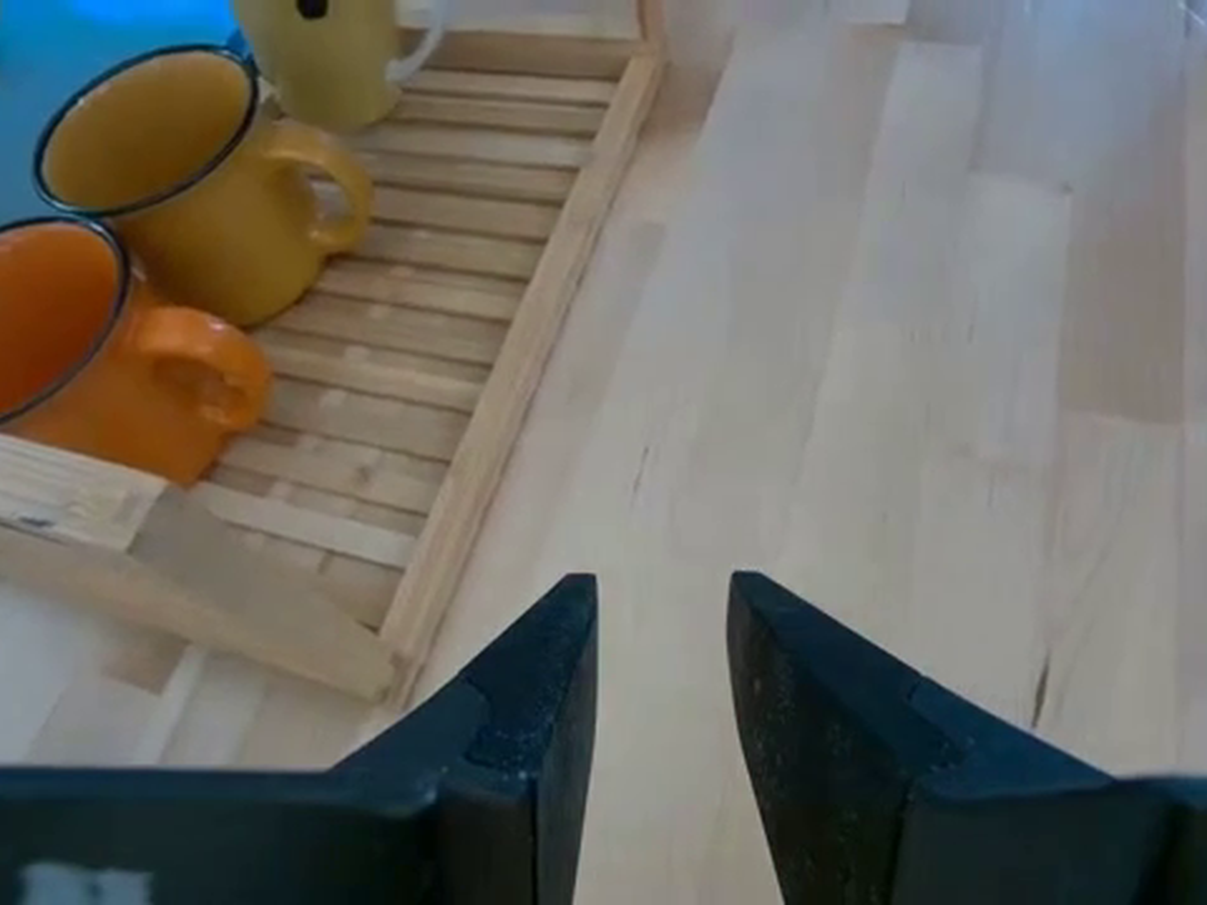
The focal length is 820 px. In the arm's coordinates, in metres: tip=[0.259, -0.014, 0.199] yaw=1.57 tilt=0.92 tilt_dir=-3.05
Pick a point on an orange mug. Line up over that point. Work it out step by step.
Orange mug: pixel (31, 348)
Spot straight below the gripper: (690, 832)
Error right in the image ~ -0.278 m
Error up in the image ~ 0.195 m
Image right, in the arm's axes = (cos(yaw), sin(yaw)) = (cos(1.57), sin(1.57)) = (0.001, 1.000)
Image up, in the arm's axes = (-sin(yaw), cos(yaw)) = (-1.000, 0.001)
Move = error right * image right + error up * image up = -0.278 * (0.001, 1.000) + 0.195 * (-1.000, 0.001) = (-0.195, -0.278) m
Target = tip + move = (0.259, -0.014) + (-0.195, -0.278) = (0.064, -0.292) m
Distance to move = sqrt((-0.195)**2 + (-0.278)**2) = 0.340 m
Lined up before moving (within 0.02 m)? 0.340 >= 0.02, so no
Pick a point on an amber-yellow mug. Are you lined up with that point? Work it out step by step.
Amber-yellow mug: pixel (164, 162)
Spot straight below the gripper: (690, 832)
Error right in the image ~ -0.239 m
Error up in the image ~ 0.303 m
Image right, in the arm's axes = (cos(yaw), sin(yaw)) = (cos(1.57), sin(1.57)) = (0.001, 1.000)
Image up, in the arm's axes = (-sin(yaw), cos(yaw)) = (-1.000, 0.001)
Move = error right * image right + error up * image up = -0.239 * (0.001, 1.000) + 0.303 * (-1.000, 0.001) = (-0.303, -0.239) m
Target = tip + move = (0.259, -0.014) + (-0.303, -0.239) = (-0.044, -0.253) m
Distance to move = sqrt((-0.303)**2 + (-0.239)**2) = 0.386 m
Lined up (within 0.02 m)? 0.386 >= 0.02, so no
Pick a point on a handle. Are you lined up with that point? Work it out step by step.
Handle: pixel (182, 335)
Spot straight below the gripper: (690, 832)
Error right in the image ~ -0.187 m
Error up in the image ~ 0.173 m
Image right, in the arm's axes = (cos(yaw), sin(yaw)) = (cos(1.57), sin(1.57)) = (0.001, 1.000)
Image up, in the arm's axes = (-sin(yaw), cos(yaw)) = (-1.000, 0.001)
Move = error right * image right + error up * image up = -0.187 * (0.001, 1.000) + 0.173 * (-1.000, 0.001) = (-0.173, -0.187) m
Target = tip + move = (0.259, -0.014) + (-0.173, -0.187) = (0.086, -0.201) m
Distance to move = sqrt((-0.173)**2 + (-0.187)**2) = 0.255 m
Lined up (within 0.02 m)? 0.255 >= 0.02, so no
